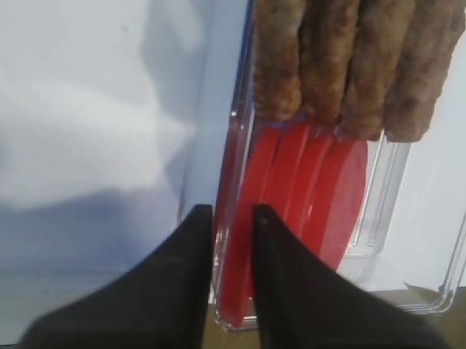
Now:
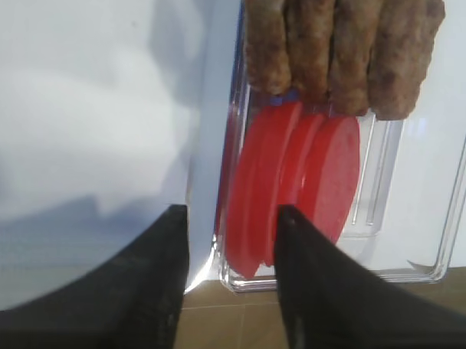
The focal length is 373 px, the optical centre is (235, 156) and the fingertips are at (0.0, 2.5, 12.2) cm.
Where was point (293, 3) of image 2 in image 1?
[310, 22]
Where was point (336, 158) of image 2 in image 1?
[345, 182]
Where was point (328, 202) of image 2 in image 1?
[335, 226]
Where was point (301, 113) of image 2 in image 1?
[309, 137]
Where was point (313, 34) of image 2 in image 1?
[330, 59]
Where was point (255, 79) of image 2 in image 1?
[262, 106]
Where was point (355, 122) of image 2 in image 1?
[365, 144]
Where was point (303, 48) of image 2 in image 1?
[318, 73]
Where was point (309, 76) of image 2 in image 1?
[321, 100]
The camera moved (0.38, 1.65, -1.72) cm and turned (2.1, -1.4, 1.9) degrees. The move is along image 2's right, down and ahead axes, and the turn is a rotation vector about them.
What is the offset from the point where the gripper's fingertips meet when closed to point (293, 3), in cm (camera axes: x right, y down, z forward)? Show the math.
Same point in image 1: (310, 22)
Lens distortion: small
Corrected for the turn = (310, 22) rotated by (-2.1, 1.4, -1.9) degrees = (314, 34)
Parallax in y = 34 − 3 = 31 px
Pixels from centre = 34 − 156 = -122 px
Depth = (focal length × move down − pixels from centre × move ahead) / parallax = (373 × 1.65 − (-122) × (-1.72)) / 31 = (615.45 − 209.84) / 31 = 405.61 / 31 = 13.1 cm
Right of the camera = (x − centre x) × depth / focal length = (293 − 235) × 13.1 / 373 = 2.0 cm
Down from the camera = (y − centre y) × depth / focal length = (3 − 156) × 13.1 / 373 = -5.4 cm
Offset = (right, down, depth) − fingertips = (2.0, -5.4, 13.1) − (0.0, 2.5, 12.2) = (2.0, -7.9, 0.9) cm
Is that point where the fingertips would close? no
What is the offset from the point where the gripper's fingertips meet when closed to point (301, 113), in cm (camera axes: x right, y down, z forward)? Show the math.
Same point in image 1: (309, 137)
Lens distortion: small
Corrected for the turn = (309, 137) rotated by (-2.1, 1.4, -1.9) degrees = (318, 148)
Parallax in y = 148 − 113 = 35 px
Pixels from centre = 148 − 156 = -8 px
Depth = (focal length × move down − pixels from centre × move ahead) / parallax = (373 × 1.65 − (-8) × (-1.72)) / 35 = (615.45 − 13.76) / 35 = 601.69 / 35 = 17.2 cm
Right of the camera = (x − centre x) × depth / focal length = (301 − 235) × 17.2 / 373 = 3.0 cm
Down from the camera = (y − centre y) × depth / focal length = (113 − 156) × 17.2 / 373 = -2.0 cm
Offset = (right, down, depth) − fingertips = (3.0, -2.0, 17.2) − (0.0, 2.5, 12.2) = (3.0, -4.5, 5.0) cm
Is that point where the fingertips would close? no
